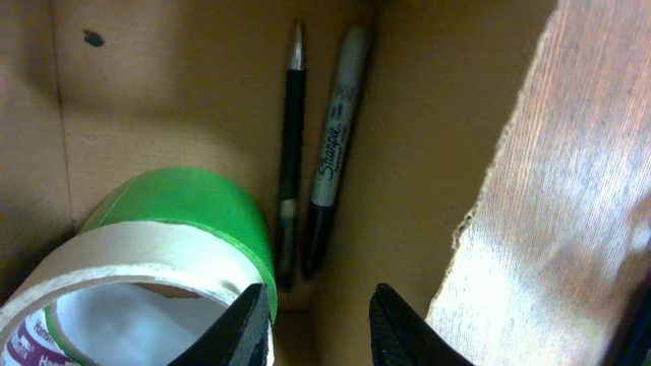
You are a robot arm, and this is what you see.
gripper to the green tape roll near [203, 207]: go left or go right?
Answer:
Confirmed: left.
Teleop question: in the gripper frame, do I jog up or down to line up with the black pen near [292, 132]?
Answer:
Shift up.
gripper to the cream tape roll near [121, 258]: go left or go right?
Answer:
Confirmed: left.
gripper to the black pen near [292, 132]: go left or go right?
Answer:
Confirmed: left.
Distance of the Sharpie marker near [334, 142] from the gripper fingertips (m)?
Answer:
That's about 0.089 m.
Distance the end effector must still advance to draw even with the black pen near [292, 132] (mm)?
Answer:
About 85 mm, forward only.
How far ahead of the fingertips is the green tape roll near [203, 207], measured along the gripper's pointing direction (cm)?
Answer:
Close to 4.3 cm.
